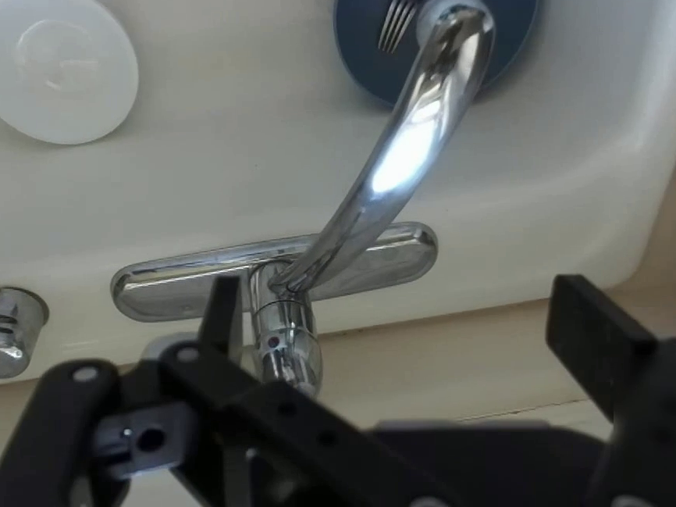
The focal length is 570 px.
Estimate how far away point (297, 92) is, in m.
0.547
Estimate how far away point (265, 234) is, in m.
0.437
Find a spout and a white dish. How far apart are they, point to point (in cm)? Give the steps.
Spout: at (450, 64), depth ≈ 21.3 cm
White dish: at (55, 72), depth ≈ 49.7 cm
Difference across the image ≈ 27.4 cm
Depth difference = 49.7 − 21.3 = 28.4 cm
Total distance = √(difference across the image² + depth difference²) = √(27.4² + 28.4²) = 39.5 cm
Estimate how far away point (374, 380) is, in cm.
47.2
